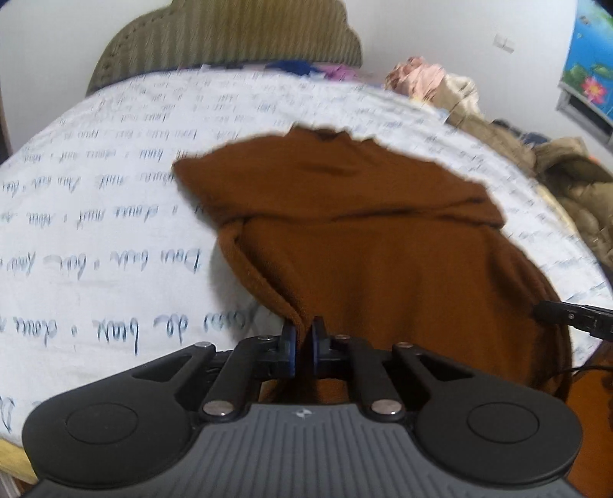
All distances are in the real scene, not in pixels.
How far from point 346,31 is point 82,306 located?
7.917 feet

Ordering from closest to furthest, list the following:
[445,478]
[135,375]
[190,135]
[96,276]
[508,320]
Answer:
[445,478]
[135,375]
[96,276]
[508,320]
[190,135]

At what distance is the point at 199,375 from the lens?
7.7cm

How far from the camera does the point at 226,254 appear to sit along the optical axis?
210 millimetres

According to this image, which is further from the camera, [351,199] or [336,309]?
[351,199]

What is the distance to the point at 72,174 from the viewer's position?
0.263 m

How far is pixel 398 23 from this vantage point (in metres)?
1.717

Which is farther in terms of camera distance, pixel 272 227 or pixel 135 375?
pixel 272 227

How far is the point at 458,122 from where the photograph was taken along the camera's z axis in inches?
25.57

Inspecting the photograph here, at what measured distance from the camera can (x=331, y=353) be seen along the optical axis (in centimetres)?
10.1

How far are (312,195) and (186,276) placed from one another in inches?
6.21

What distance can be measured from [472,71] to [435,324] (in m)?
2.388

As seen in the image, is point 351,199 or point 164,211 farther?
point 351,199

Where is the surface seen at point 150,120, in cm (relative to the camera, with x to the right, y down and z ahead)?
(-26.1, -23.1, 40.1)

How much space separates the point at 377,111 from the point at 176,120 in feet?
1.614

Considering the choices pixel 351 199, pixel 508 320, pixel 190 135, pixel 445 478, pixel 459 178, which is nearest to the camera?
pixel 445 478

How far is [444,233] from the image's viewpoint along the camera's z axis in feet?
1.009

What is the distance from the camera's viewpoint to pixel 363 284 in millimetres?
219

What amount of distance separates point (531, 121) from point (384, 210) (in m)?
2.268

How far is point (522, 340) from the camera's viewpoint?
0.626 feet

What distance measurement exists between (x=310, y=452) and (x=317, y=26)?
2144 mm

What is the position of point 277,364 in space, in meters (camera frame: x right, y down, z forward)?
(-0.009, 0.038, 0.096)

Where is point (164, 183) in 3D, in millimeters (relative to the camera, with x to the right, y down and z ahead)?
(-157, -81, 290)
